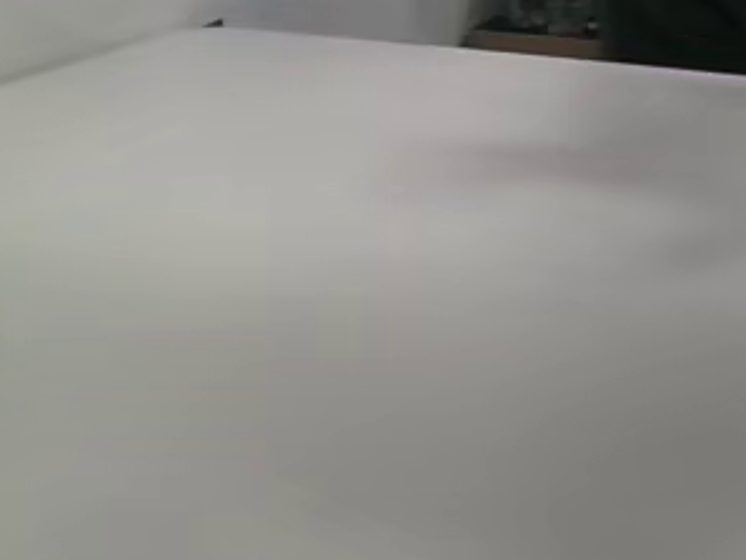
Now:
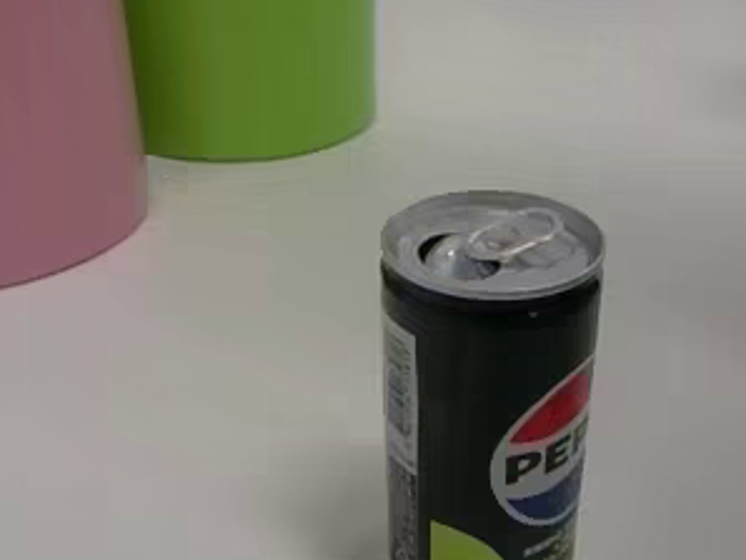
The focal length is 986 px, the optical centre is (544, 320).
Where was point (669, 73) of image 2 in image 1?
[368, 154]
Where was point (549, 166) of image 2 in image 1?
[182, 291]
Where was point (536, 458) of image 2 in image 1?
out of view
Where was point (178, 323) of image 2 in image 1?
out of view
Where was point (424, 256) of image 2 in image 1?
out of view
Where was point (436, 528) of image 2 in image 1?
out of view
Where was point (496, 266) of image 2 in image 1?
out of view
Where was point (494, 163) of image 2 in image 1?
[105, 297]
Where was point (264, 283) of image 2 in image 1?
out of view
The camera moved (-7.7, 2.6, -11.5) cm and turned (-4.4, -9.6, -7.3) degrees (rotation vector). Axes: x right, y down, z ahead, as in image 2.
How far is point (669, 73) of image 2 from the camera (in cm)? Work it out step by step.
Same point in image 1: (368, 154)
Lens distortion: small
With the camera's turn undone = (368, 154) rotated by (4.4, 9.6, 7.3) degrees = (560, 67)
Disparity in x = 560 − 669 = -109 px
Pixels from centre = 560 − 544 = 16 px
Depth = (focal length × move right − pixels from centre × move ahead) / disparity = (986 × (-7.7) − 16 × (-11.5)) / (-109) = (-7592.2 − (-184)) / (-109) = -7408.2 / (-109) = 68.0 cm
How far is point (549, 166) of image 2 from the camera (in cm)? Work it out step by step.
Same point in image 1: (182, 291)
Lens distortion: small
With the camera's turn undone = (182, 291) rotated by (4.4, 9.6, 7.3) degrees = (369, 184)
Disparity in x = 369 − 549 = -180 px
Pixels from centre = 369 − 544 = -175 px
Depth = (focal length × move right − pixels from centre × move ahead) / disparity = (986 × (-7.7) − (-175) × (-11.5)) / (-180) = (-7592.2 − 2012.5) / (-180) = -9604.7 / (-180) = 53.4 cm
